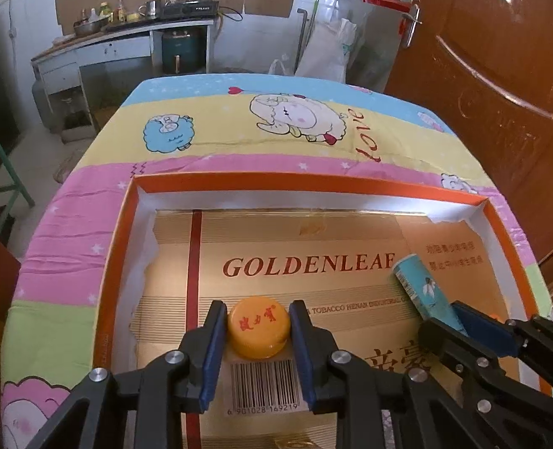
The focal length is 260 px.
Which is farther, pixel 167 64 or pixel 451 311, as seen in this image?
pixel 167 64

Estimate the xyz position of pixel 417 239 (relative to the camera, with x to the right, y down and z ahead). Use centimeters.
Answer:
(10.8, 1.0, 17.6)

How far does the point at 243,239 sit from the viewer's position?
153mm

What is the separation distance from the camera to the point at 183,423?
0.278ft

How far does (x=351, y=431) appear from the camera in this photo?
46 mm

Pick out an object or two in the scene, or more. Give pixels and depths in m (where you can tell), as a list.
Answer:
- orange-rimmed tray (304, 184): 0.159 m
- brown door (514, 75)
- cartoon-sheep cloth (263, 134): 0.236 m
- orange bottle cap (258, 327): 0.107 m

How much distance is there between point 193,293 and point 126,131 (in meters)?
0.200

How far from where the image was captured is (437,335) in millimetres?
112

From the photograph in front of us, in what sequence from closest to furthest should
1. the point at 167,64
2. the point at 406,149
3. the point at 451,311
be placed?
1. the point at 451,311
2. the point at 406,149
3. the point at 167,64

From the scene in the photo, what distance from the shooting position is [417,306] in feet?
0.437

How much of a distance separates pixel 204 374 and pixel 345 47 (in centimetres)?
142.0

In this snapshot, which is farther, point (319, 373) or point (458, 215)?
point (458, 215)

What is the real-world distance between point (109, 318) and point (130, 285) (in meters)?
0.027

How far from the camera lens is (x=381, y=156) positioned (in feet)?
0.811

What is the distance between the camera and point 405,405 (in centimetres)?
5.6

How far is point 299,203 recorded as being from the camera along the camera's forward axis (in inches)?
6.69

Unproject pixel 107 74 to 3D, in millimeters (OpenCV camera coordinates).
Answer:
(-1120, -1058, 1251)

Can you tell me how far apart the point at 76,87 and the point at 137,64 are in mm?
450
